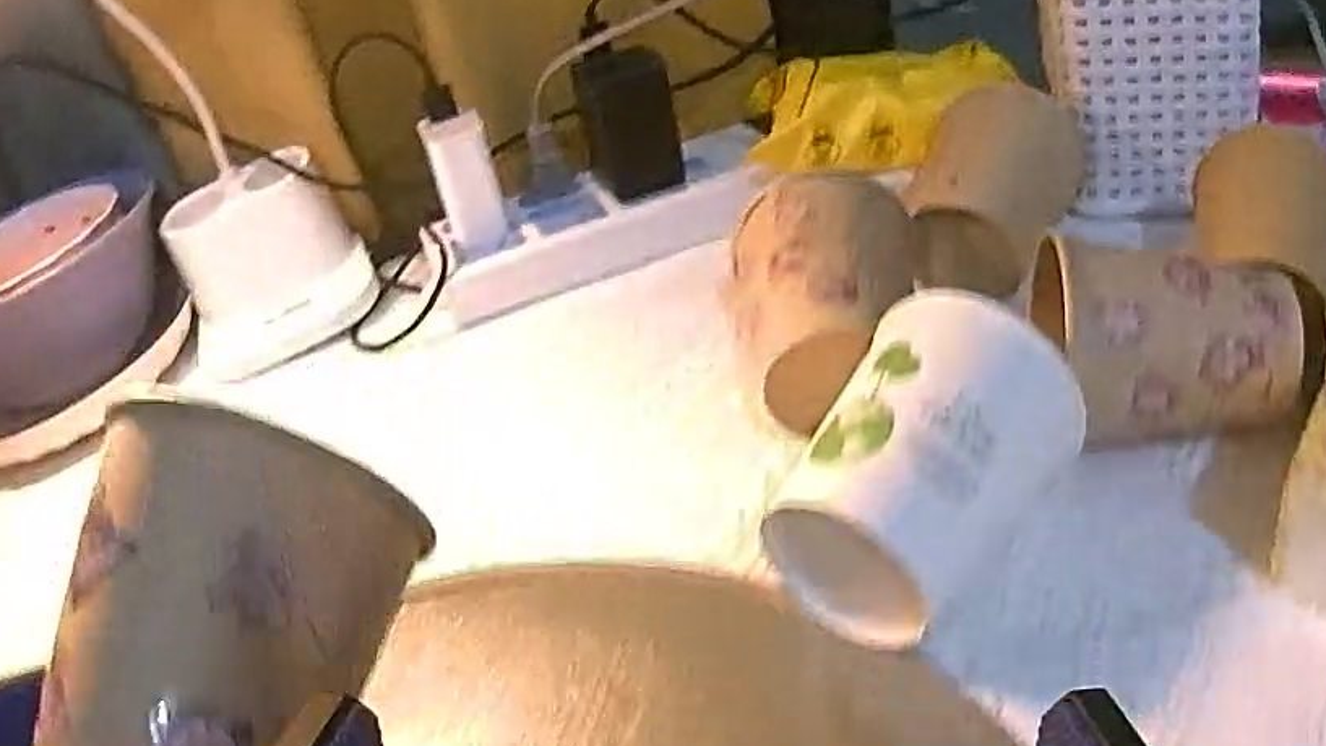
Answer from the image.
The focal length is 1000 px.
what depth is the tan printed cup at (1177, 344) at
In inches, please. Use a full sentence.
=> The tan printed cup at (1177, 344) is at a depth of 10.9 inches.
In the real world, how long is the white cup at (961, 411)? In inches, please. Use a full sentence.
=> In real life, the white cup at (961, 411) is about 4.0 inches long.
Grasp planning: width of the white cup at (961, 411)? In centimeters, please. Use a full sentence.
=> Measured across, the white cup at (961, 411) comes to 5.8 centimeters.
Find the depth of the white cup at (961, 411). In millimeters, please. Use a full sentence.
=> The white cup at (961, 411) sits 255 millimeters from the camera.
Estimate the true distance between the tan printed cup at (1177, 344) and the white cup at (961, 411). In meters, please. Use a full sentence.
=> The estimated distance from the white cup at (961, 411) to the tan printed cup at (1177, 344) is 0.080 meters.
